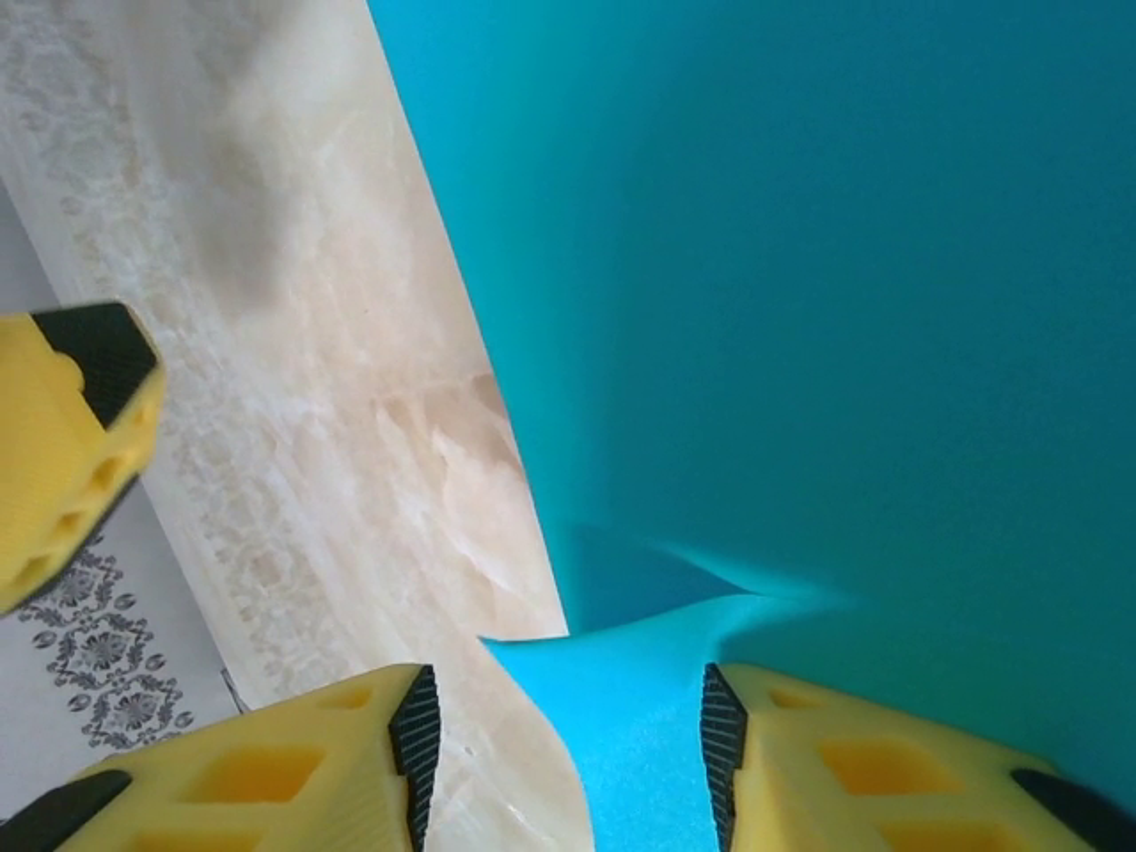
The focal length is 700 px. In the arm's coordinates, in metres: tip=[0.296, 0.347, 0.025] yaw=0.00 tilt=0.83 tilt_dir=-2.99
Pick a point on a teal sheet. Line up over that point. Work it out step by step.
Teal sheet: pixel (799, 256)
Going straight down, the gripper lands at: (628, 653)
Error right in the picture ~ 0.012 m
Error up in the picture ~ 0.059 m
Picture right, in the arm's axes = (cos(yaw), sin(yaw)) = (cos(0.00), sin(0.00)) = (1.000, 0.000)
Picture up, in the arm's axes = (-sin(yaw), cos(yaw)) = (0.000, 1.000)
Move = error right * picture right + error up * picture up = 0.012 * (1.000, 0.000) + 0.059 * (0.000, 1.000) = (0.012, 0.059) m
Goal = tip + move = (0.296, 0.347) + (0.012, 0.059) = (0.308, 0.406) m
Distance to move = sqrt(0.012**2 + 0.059**2) = 0.060 m
Lined up already (within 0.02 m)? 0.060 >= 0.02, so no
